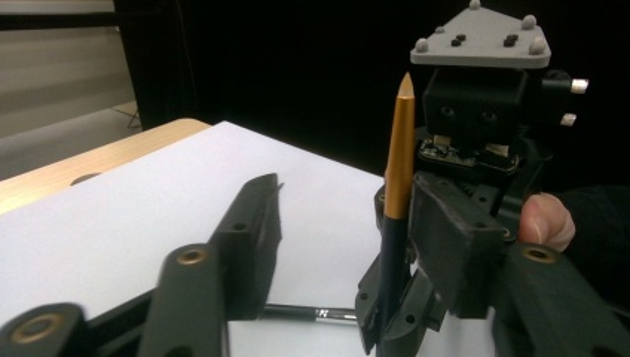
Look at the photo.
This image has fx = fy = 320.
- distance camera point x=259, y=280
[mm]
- It's roughly 78mm from the lens.
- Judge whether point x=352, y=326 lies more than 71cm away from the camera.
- no
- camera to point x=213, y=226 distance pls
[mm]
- About 373mm.
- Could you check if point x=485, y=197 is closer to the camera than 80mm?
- no
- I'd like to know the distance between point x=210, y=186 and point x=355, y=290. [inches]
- 9.4in
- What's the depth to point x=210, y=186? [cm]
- 43.8cm.
